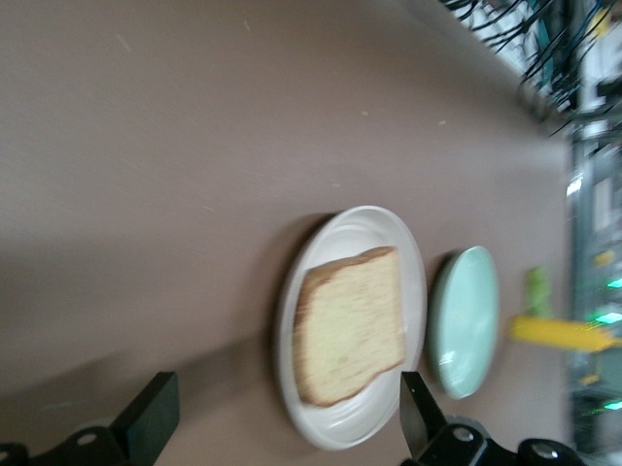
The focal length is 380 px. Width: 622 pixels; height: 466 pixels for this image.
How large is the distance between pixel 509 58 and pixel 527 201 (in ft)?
0.983

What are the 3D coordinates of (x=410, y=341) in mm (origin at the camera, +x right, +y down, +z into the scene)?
(101, 109, 393)

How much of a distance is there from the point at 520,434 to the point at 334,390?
0.738 metres

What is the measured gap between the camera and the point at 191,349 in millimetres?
226

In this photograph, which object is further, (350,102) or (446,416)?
(446,416)

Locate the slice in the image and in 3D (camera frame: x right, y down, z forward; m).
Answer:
[350, 335], at (0.030, 0.081, 0.311)

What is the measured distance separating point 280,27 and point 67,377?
0.258m

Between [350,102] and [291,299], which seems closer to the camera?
[291,299]

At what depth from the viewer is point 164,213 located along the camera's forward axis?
0.697 ft

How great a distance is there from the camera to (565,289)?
1.206m

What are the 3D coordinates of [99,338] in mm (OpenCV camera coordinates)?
(-108, 51, 188)

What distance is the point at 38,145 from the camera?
168 mm

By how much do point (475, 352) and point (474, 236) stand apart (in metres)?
0.174

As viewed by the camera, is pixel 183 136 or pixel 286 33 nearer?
pixel 183 136

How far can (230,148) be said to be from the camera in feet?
0.803

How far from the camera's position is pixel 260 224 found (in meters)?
0.264

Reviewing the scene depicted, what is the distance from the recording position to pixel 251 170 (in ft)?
0.844

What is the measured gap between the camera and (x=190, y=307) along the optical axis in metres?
0.225
